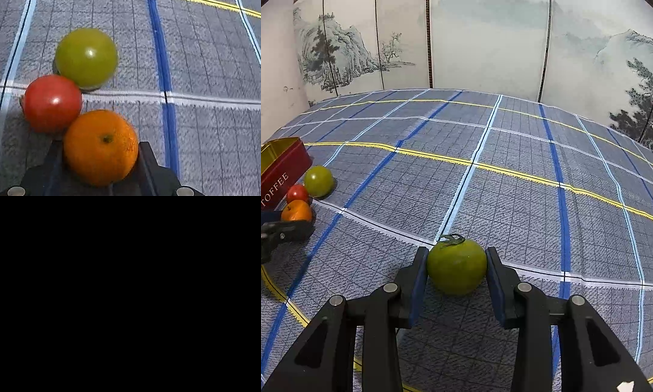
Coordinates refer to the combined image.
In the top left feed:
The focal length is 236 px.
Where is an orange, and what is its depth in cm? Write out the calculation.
Pixel: (100, 147)
Edge pixels: (74, 119), (127, 174)
Size in pixels = sqrt((127 - 74)**2 + (174 - 119)**2) = 76 px
Physical size ~ 3.6 cm
Depth = focal length * physical size / size in pixels = 236 * 3.6 / 76 = 11.2 cm
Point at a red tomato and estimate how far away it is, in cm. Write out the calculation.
Pixel: (52, 103)
Edge pixels: (29, 124), (72, 82)
Size in pixels = sqrt((72 - 29)**2 + (124 - 82)**2) = 60 px
Physical size ~ 3.2 cm
Depth = focal length * physical size / size in pixels = 236 * 3.2 / 60 = 12.6 cm
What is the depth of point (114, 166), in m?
0.102
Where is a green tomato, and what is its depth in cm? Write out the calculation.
Pixel: (87, 57)
Edge pixels: (61, 39), (113, 75)
Size in pixels = sqrt((113 - 61)**2 + (75 - 39)**2) = 63 px
Physical size ~ 3.5 cm
Depth = focal length * physical size / size in pixels = 236 * 3.5 / 63 = 13.1 cm
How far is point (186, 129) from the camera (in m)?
0.140
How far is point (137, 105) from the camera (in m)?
0.145
